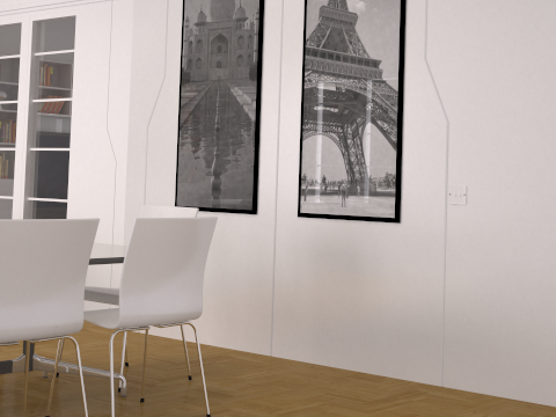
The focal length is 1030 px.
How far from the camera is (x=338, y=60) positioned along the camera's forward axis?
6155 mm

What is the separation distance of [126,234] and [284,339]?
1671 mm

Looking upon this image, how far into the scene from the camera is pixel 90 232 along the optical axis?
428cm

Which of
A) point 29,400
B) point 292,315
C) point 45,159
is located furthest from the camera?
point 45,159

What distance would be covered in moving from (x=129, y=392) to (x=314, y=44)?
7.68ft

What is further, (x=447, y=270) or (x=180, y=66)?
(x=180, y=66)

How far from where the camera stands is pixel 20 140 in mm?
8777

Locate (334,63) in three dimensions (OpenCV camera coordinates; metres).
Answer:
(0.34, -0.88, 6.18)

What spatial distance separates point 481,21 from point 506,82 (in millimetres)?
383

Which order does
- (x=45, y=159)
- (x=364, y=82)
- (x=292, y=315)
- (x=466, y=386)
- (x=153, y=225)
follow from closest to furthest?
(x=153, y=225) < (x=466, y=386) < (x=364, y=82) < (x=292, y=315) < (x=45, y=159)

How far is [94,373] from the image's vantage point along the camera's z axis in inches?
209

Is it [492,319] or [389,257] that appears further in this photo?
[389,257]

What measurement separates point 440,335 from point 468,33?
5.49 feet

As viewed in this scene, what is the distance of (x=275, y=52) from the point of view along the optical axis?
655 cm

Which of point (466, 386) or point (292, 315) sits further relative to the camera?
point (292, 315)

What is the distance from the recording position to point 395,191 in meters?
5.88

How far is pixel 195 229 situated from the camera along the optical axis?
4665 mm

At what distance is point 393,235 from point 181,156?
1877mm

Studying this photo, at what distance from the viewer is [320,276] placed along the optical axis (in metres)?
6.28

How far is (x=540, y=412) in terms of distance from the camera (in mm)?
5067

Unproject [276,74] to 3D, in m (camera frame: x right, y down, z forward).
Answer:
(-0.01, -0.85, 6.54)

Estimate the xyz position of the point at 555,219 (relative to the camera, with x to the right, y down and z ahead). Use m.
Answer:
(1.42, 0.06, 5.19)

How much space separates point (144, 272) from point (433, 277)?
1.85 m
